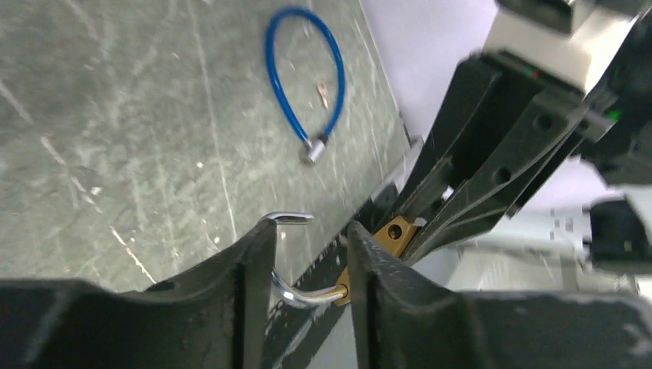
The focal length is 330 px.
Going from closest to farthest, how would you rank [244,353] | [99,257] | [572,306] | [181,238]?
[572,306]
[244,353]
[99,257]
[181,238]

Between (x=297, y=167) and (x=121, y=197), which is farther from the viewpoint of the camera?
(x=297, y=167)

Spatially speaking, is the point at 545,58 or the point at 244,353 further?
the point at 545,58

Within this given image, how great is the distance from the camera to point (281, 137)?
502 millimetres

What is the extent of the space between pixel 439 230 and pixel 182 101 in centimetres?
33.4

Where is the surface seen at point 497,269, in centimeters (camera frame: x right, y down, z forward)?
(52.5, 25.2, 100.3)

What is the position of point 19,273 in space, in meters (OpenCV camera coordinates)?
(-0.260, 0.074, 0.280)

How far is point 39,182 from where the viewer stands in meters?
0.292

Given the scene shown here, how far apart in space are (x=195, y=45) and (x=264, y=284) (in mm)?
385

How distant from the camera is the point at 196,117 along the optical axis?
0.404m

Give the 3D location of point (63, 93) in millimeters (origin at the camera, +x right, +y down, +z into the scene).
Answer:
(-246, -88, 309)

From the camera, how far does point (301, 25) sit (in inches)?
21.51

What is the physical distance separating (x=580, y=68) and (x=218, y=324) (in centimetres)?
18.6

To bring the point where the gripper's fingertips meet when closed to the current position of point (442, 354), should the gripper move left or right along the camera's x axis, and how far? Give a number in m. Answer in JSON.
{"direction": "right", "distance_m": 0.020}

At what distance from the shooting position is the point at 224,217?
0.424m

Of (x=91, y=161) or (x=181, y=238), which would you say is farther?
(x=181, y=238)

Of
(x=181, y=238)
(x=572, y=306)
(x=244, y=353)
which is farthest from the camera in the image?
(x=181, y=238)

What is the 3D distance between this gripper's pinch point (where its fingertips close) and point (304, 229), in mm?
379

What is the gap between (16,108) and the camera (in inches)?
11.19

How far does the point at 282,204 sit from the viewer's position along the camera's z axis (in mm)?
494

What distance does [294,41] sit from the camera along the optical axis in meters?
0.532

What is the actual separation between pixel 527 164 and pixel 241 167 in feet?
1.160

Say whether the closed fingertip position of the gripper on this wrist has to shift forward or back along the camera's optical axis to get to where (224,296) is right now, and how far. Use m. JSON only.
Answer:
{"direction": "back", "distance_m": 0.076}

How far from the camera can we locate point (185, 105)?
1.296ft

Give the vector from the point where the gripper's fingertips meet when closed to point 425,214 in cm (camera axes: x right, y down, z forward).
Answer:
(6.6, -0.1, 5.0)

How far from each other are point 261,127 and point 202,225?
16.0cm

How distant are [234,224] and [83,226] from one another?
0.165 metres
